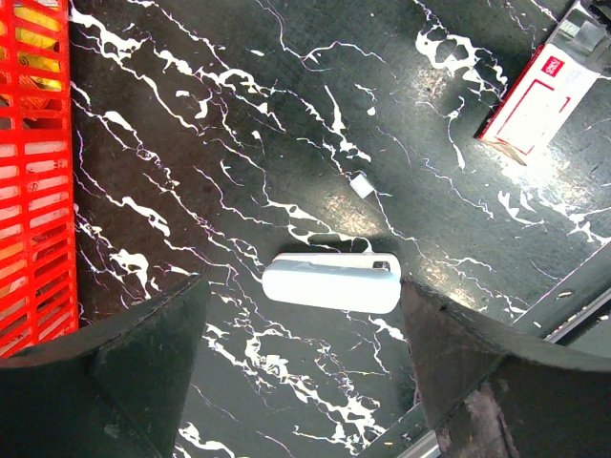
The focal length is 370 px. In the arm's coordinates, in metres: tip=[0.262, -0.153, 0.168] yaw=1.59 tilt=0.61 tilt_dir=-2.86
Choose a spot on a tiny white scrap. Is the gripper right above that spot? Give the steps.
Tiny white scrap: pixel (362, 186)
Spot straight below the gripper: (339, 203)
Error right in the image ≈ 0.017 m
Error up in the image ≈ 0.015 m
Image right, in the arm's axes = (cos(yaw), sin(yaw)) = (cos(1.59), sin(1.59)) = (-0.019, 1.000)
Image up, in the arm's axes = (-sin(yaw), cos(yaw)) = (-1.000, -0.019)
Move = error right × image right + error up × image up = 0.017 × (-0.019, 1.000) + 0.015 × (-1.000, -0.019) = (-0.015, 0.017) m
New position = tip + move = (0.262, -0.153) + (-0.015, 0.017) = (0.247, -0.136) m
Length of the move = √((-0.015)² + 0.017²) = 0.023 m
Lined up (within 0.02 m)? 0.023 ≥ 0.02, so no
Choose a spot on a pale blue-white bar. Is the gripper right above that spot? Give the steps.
Pale blue-white bar: pixel (331, 282)
Spot straight below the gripper: (339, 203)
Error right in the image ≈ 0.001 m
Error up in the image ≈ -0.048 m
Image right, in the arm's axes = (cos(yaw), sin(yaw)) = (cos(1.59), sin(1.59)) = (-0.019, 1.000)
Image up, in the arm's axes = (-sin(yaw), cos(yaw)) = (-1.000, -0.019)
Move = error right × image right + error up × image up = 0.001 × (-0.019, 1.000) + (-0.048) × (-1.000, -0.019) = (0.048, 0.002) m
New position = tip + move = (0.262, -0.153) + (0.048, 0.002) = (0.310, -0.151) m
Length of the move = √(0.048² + 0.002²) = 0.048 m
Lined up (within 0.02 m)? 0.048 ≥ 0.02, so no
